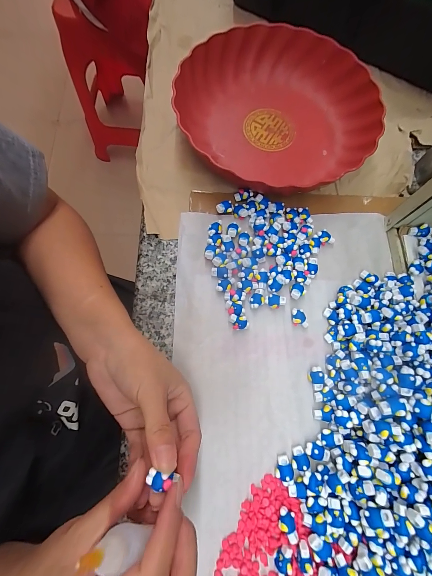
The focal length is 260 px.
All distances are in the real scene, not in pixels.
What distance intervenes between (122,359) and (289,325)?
0.536ft

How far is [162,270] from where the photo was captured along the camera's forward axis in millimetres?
291

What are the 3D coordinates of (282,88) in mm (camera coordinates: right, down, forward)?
(95, -283, 363)

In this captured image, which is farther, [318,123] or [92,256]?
[318,123]

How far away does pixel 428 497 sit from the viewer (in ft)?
0.600

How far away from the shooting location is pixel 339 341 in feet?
0.836

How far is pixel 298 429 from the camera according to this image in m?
0.237

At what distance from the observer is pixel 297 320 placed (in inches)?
10.16

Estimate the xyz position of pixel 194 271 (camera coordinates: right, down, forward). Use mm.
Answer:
(-23, -17, 284)

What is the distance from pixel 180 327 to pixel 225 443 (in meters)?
0.115

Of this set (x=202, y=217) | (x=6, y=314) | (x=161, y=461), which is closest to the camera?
(x=161, y=461)

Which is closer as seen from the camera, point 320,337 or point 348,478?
point 348,478

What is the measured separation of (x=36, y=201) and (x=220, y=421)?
0.904 ft

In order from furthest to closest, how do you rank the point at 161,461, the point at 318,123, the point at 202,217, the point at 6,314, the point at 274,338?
the point at 318,123, the point at 202,217, the point at 274,338, the point at 6,314, the point at 161,461

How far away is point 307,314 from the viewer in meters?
0.271

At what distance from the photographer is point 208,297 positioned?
0.890 feet

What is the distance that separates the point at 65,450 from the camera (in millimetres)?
254

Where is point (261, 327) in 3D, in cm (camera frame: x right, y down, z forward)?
(4.8, 4.2, 26.5)

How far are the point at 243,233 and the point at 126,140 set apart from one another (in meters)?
1.067

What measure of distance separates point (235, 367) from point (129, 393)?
10.3 cm

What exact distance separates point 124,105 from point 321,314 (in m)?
1.593

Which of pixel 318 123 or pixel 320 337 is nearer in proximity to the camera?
pixel 320 337

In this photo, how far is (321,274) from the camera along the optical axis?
11.17 inches
